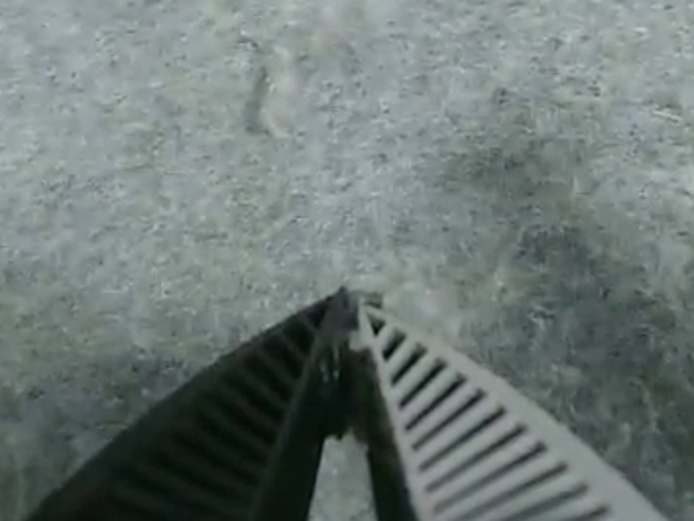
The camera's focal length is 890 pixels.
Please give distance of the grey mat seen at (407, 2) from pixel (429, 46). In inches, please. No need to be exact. 1 inch
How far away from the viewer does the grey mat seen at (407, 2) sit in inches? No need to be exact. 12 inches
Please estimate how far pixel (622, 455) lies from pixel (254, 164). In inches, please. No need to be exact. 5 inches
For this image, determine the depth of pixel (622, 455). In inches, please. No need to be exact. 8 inches
